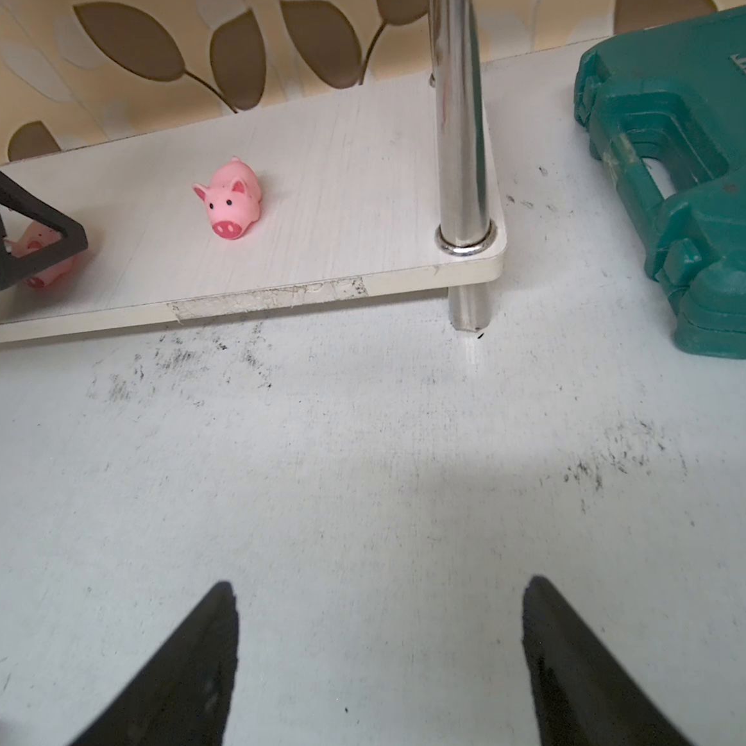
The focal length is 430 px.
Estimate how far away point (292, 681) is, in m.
0.196
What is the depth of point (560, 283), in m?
0.284
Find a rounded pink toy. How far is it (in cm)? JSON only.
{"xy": [234, 194], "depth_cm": 26.9}
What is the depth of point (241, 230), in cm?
28.0
